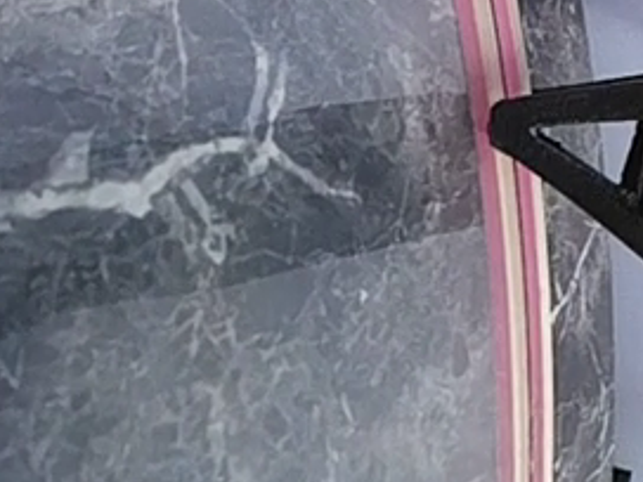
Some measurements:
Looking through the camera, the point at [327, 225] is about 0.21 meters away.
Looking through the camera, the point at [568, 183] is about 0.28 meters away.
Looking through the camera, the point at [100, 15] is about 0.15 meters away.
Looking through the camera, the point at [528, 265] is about 0.33 meters away.
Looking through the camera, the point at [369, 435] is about 0.23 meters away.
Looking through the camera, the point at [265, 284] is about 0.19 meters away.
